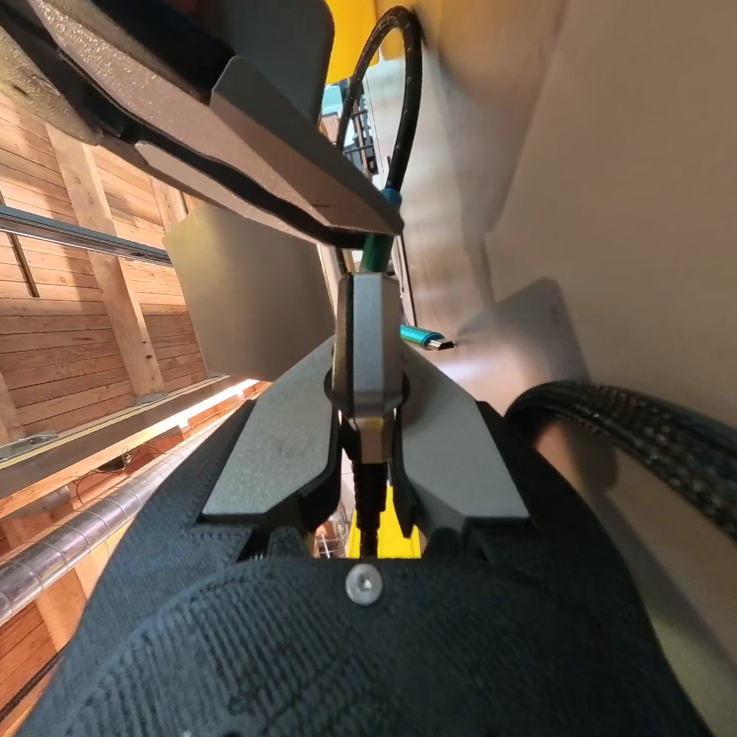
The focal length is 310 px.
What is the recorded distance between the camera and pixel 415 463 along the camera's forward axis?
7.5 cm

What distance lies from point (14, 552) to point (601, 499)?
2.470m

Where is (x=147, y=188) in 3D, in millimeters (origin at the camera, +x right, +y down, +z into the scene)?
(-2769, -2254, 3876)

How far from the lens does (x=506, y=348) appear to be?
9.8cm

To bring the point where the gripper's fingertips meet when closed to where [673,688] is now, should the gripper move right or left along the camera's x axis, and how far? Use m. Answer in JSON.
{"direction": "right", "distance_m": 0.043}

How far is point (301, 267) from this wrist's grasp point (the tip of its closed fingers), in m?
0.283

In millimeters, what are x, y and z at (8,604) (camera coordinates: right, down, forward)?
(-1574, 1031, 1351)

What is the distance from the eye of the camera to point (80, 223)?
2849 mm

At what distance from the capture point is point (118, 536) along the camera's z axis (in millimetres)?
2616

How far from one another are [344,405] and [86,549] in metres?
2.448

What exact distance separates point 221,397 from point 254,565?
3559mm

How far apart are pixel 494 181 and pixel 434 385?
0.198 ft

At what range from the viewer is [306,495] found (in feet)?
0.223

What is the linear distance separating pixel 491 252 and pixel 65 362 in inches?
137.62

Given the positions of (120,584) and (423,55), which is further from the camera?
(423,55)

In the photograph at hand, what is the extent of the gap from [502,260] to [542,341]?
0.096 feet

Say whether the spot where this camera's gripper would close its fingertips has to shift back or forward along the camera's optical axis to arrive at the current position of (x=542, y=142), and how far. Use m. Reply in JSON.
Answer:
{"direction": "back", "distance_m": 0.094}

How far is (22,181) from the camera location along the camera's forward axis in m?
2.471

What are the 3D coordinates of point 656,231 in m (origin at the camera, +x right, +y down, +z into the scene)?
(0.036, -0.017, 0.039)

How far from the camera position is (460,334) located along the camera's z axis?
0.539ft

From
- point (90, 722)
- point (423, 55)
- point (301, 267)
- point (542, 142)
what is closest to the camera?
point (90, 722)

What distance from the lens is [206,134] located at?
0.086m

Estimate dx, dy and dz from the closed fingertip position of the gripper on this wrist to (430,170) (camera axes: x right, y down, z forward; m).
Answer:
(0.032, -0.088, 0.007)

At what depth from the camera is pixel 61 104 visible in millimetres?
100

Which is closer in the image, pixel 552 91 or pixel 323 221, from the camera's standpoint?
pixel 552 91

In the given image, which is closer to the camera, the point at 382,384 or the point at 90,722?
the point at 90,722

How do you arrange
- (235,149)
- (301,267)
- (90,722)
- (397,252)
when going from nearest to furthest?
(90,722) < (235,149) < (301,267) < (397,252)
